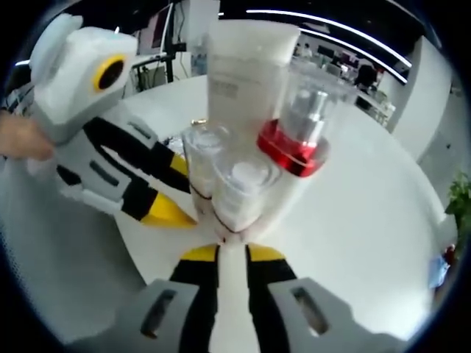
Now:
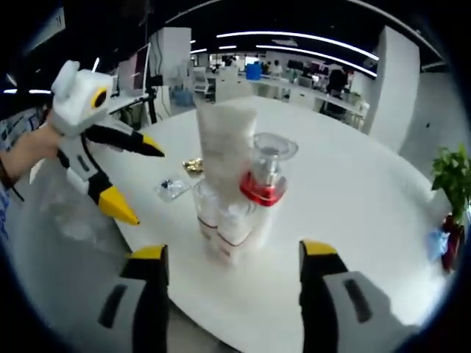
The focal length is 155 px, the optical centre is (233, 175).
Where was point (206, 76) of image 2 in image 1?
hidden
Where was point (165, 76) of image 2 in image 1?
[189, 44]
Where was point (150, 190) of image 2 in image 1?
hidden
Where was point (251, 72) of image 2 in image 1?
hidden
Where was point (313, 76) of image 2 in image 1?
[342, 66]
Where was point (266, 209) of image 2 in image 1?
[295, 182]
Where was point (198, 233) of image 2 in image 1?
[193, 203]
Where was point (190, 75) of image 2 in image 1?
hidden
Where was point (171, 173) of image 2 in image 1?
[176, 132]
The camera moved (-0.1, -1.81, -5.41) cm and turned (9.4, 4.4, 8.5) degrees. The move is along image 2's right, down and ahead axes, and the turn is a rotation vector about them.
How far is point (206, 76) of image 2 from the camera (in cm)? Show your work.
Match in image 1: hidden, so can't triangulate
Depth: about 283.7 cm
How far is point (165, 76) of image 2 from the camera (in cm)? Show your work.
Match in image 1: (189, 44)
Lens distortion: too large to triangulate
Depth: about 319.6 cm
